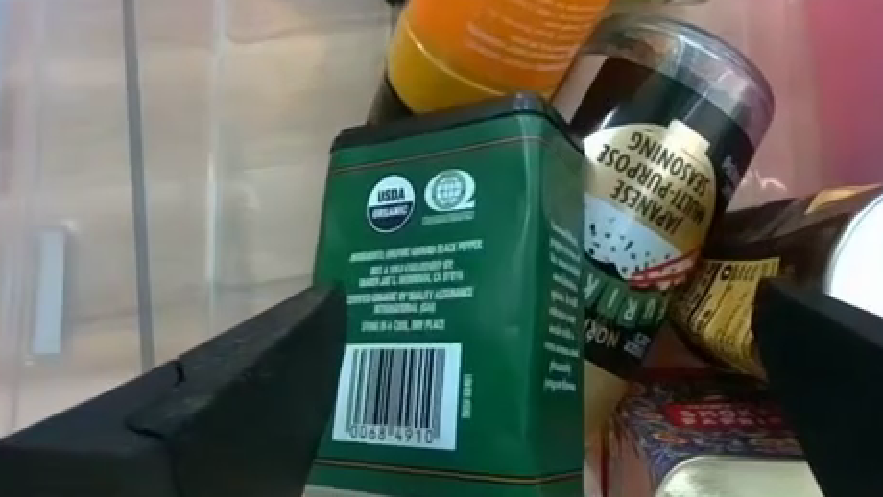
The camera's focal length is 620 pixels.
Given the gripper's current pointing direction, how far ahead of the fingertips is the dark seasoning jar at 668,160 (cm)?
4.3 cm
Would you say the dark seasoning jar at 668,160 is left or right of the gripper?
Right
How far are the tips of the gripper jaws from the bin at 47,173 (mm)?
183 mm
